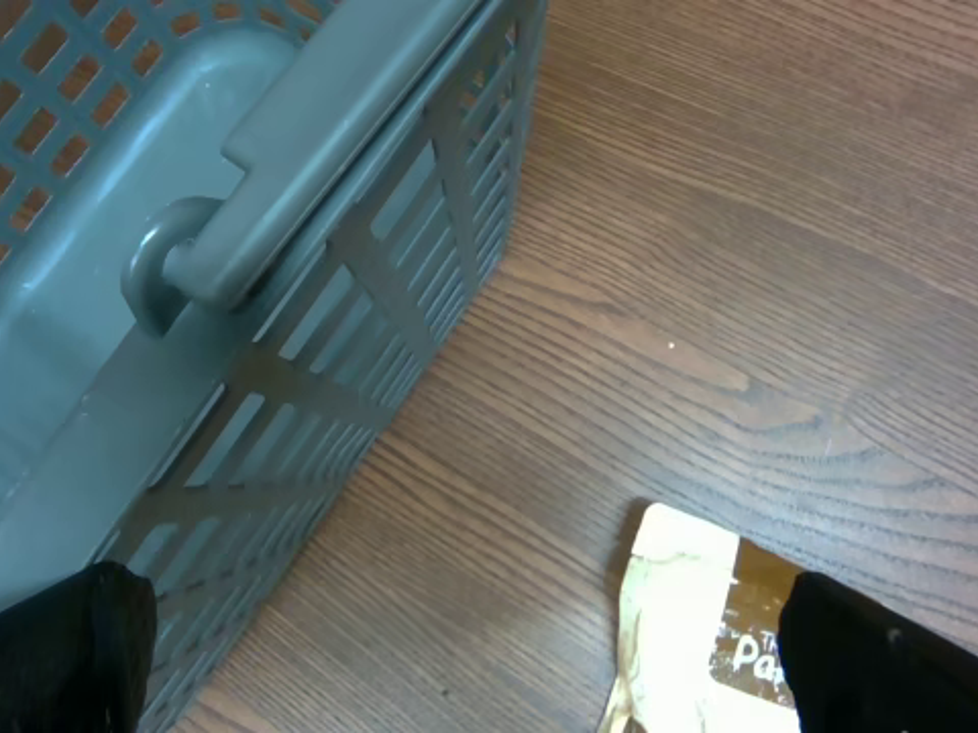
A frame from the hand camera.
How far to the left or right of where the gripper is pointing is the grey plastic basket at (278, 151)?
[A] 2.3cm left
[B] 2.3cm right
[A]

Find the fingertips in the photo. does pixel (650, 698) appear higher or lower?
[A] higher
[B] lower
[B]

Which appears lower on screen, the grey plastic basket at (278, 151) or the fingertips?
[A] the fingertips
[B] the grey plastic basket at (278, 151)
[A]

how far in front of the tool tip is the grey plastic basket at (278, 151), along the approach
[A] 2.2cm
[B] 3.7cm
[A]

